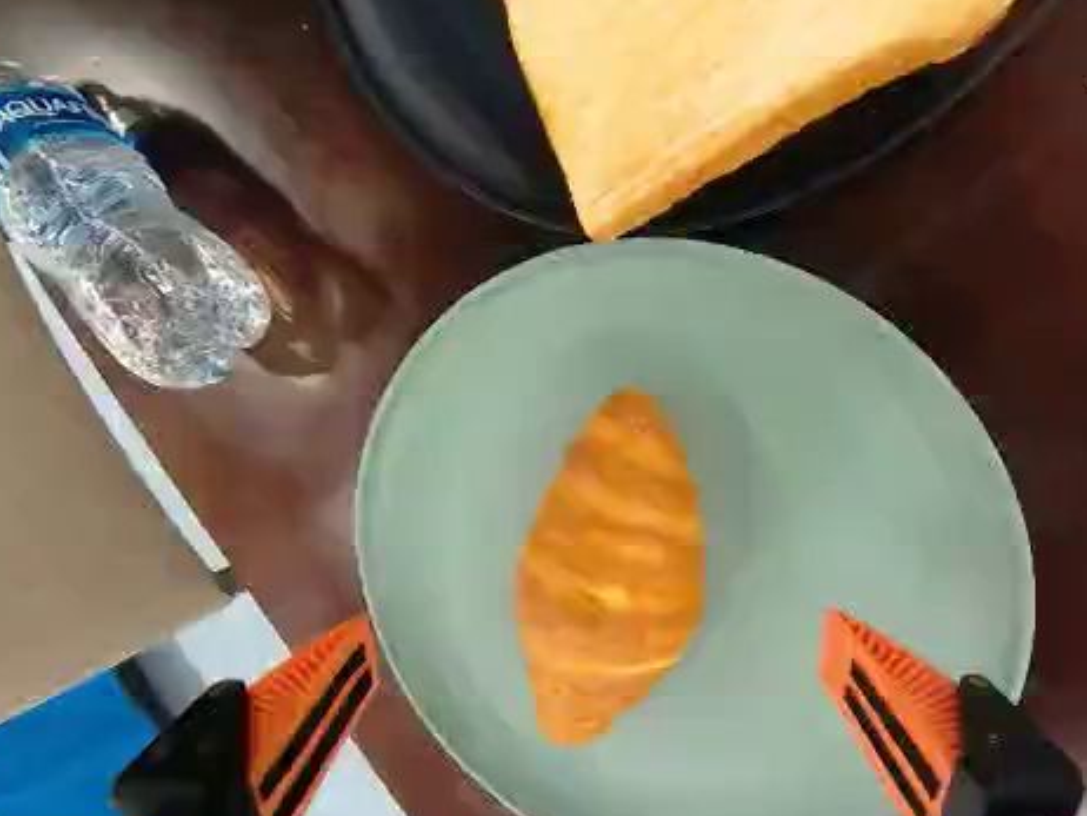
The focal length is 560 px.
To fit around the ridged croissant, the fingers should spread 2.6 inches.
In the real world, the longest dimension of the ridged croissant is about 5.0 inches.
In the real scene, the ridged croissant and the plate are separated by 3.4 inches, point to point.
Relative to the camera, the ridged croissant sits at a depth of 7.3 inches.
